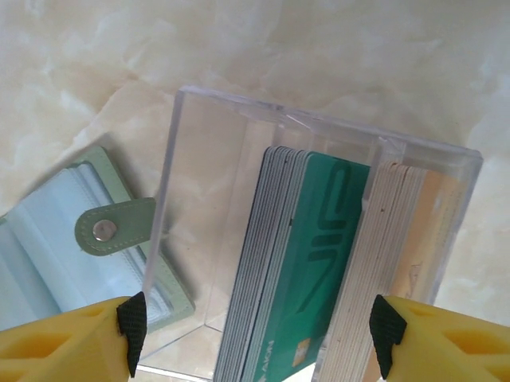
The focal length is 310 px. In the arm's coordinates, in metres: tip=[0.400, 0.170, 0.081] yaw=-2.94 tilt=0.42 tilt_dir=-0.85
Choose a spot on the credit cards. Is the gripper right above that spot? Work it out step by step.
Credit cards: at (319, 239)
Where the gripper would land: (262, 302)
Gap right in the picture ≈ 0.017 m
Gap up in the picture ≈ 0.018 m
Picture right, in the arm's axes = (cos(yaw), sin(yaw)) = (cos(-2.94), sin(-2.94)) = (-0.980, -0.200)
Picture up, in the arm's axes = (-sin(yaw), cos(yaw)) = (0.200, -0.980)
Move = gap right · picture right + gap up · picture up = 0.017 · (-0.980, -0.200) + 0.018 · (0.200, -0.980) = (-0.013, -0.021) m
Target = tip + move = (0.400, 0.170) + (-0.013, -0.021) = (0.387, 0.149) m
Length of the move = √((-0.013)² + (-0.021)²) = 0.025 m
Lined up (within 0.02 m)? 0.025 ≥ 0.02, so no
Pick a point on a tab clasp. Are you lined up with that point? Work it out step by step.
Tab clasp: at (111, 229)
Where the gripper would land: (262, 302)
Gap right in the picture ≈ -0.078 m
Gap up in the picture ≈ 0.014 m
Picture right, in the arm's axes = (cos(yaw), sin(yaw)) = (cos(-2.94), sin(-2.94)) = (-0.980, -0.200)
Picture up, in the arm's axes = (-sin(yaw), cos(yaw)) = (0.200, -0.980)
Move = gap right · picture right + gap up · picture up = -0.078 · (-0.980, -0.200) + 0.014 · (0.200, -0.980) = (0.079, 0.002) m
Target = tip + move = (0.400, 0.170) + (0.079, 0.002) = (0.479, 0.172) m
Length of the move = √(0.079² + 0.002²) = 0.079 m
Lined up (within 0.02 m)? 0.079 ≥ 0.02, so no
